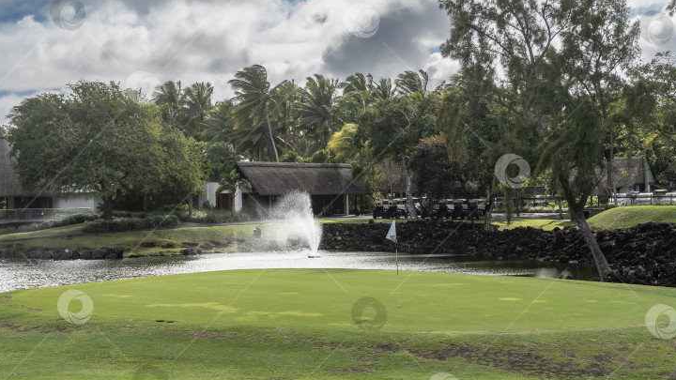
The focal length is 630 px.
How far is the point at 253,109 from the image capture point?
242ft

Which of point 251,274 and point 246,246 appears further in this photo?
point 246,246

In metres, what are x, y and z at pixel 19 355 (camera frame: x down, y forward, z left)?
(2.48, 9.53, 4.78)

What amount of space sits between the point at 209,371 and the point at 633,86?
23.8 metres

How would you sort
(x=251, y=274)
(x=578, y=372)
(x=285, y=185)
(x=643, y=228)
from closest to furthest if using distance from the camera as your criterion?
(x=578, y=372) < (x=251, y=274) < (x=643, y=228) < (x=285, y=185)

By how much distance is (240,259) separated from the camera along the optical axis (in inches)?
1496

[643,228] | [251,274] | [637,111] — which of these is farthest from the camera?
[643,228]

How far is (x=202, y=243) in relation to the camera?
44.7 meters

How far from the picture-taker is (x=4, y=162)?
53.8 metres

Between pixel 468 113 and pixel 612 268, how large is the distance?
1041cm

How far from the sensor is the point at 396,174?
6696 cm

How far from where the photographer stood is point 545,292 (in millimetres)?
14761

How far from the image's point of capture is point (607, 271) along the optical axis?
27301 millimetres

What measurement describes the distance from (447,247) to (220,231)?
16997 mm

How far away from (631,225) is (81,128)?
1537 inches

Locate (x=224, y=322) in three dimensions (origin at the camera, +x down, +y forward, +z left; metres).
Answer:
(2.34, 11.19, 2.00)

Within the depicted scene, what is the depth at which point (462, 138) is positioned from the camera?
33.2 metres

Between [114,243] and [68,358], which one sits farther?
[114,243]

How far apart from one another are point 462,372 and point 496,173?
1995cm

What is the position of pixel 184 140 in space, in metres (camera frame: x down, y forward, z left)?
(-3.98, 50.29, 12.26)

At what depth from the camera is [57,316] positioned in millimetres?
12149

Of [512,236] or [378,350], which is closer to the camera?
[378,350]

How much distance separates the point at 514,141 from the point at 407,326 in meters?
17.7
